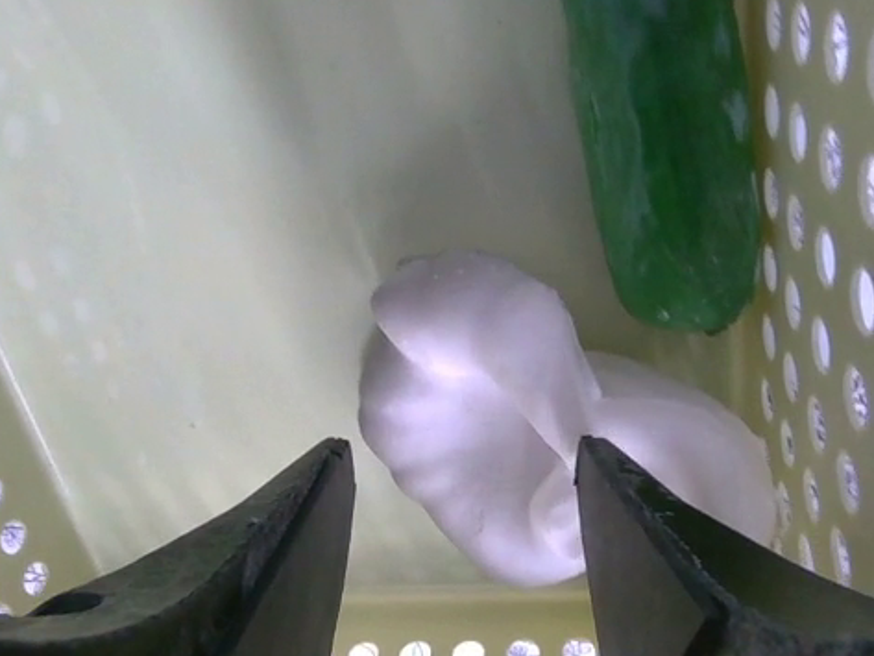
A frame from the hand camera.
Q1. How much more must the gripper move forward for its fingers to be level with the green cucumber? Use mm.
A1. 47

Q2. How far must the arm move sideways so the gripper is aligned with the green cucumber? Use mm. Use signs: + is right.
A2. 35

